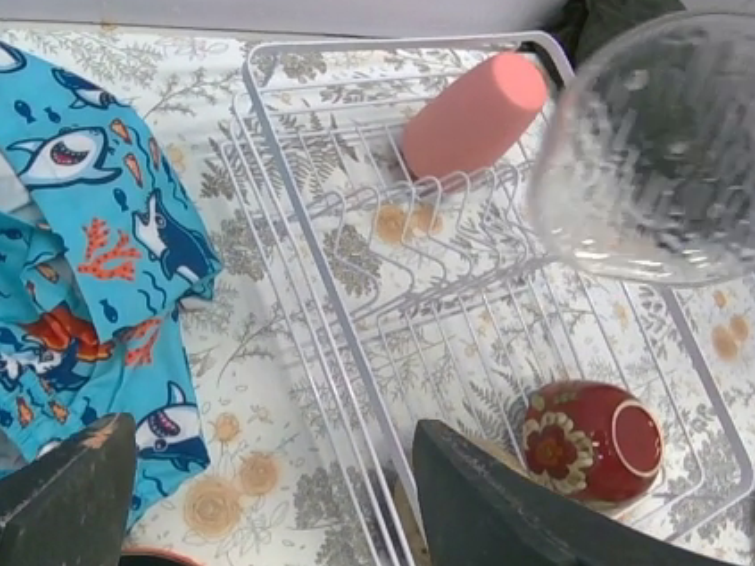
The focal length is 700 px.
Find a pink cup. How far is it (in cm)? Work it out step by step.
Pixel: (472, 113)
Edge pixels: (411, 172), (542, 68)
Apparent size = √((542 - 411)² + (172 - 68)²) = 167 px
Actual size ≈ 12.7 cm
Depth = focal length × actual size / apparent size = 700 × 12.7 / 167 = 53.2 cm
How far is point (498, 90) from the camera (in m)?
0.51
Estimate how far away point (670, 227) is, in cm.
34.6
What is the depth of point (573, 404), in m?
0.55
